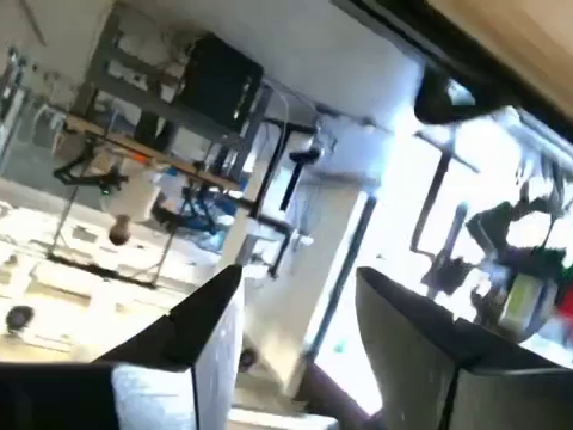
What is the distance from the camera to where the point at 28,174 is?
3165mm

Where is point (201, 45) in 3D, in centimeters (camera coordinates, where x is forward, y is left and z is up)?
(241.9, 53.8, 106.1)

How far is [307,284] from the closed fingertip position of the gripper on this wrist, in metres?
3.32

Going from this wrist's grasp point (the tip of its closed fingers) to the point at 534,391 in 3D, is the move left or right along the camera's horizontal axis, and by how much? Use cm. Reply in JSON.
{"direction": "right", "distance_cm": 2.3}

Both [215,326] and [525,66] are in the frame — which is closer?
[215,326]

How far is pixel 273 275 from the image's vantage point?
3.56 metres

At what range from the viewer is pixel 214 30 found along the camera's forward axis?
2.38m

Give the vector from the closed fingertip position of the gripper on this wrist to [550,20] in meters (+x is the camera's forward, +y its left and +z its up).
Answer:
(0.109, -0.140, 0.128)

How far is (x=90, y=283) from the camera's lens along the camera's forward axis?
3.40 meters

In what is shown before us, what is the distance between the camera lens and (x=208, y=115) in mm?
2489

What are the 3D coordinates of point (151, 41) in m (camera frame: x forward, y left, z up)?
(2.542, 0.901, 1.154)

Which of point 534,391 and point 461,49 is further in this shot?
point 461,49

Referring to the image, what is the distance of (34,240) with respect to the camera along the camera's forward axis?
3255mm

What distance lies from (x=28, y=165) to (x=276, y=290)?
2376 mm

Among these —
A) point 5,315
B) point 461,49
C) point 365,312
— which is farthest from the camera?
point 5,315

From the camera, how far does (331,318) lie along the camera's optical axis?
10.674 feet

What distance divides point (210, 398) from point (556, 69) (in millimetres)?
295

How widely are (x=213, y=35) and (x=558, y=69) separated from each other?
2.51m

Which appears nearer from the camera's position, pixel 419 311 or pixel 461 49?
pixel 419 311

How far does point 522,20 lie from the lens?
0.745ft

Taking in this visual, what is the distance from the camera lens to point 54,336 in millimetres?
3113

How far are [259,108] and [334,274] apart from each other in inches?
59.17

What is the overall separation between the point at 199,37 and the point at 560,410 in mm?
2786

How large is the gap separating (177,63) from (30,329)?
239.3 cm

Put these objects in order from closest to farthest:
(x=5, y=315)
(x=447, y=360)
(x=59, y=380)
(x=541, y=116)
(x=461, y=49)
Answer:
(x=59, y=380)
(x=447, y=360)
(x=461, y=49)
(x=541, y=116)
(x=5, y=315)

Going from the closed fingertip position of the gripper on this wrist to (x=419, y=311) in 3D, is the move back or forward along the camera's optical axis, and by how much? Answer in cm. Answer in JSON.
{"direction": "back", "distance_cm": 3.4}

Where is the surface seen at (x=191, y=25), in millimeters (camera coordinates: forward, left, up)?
(2414, 598, 1188)
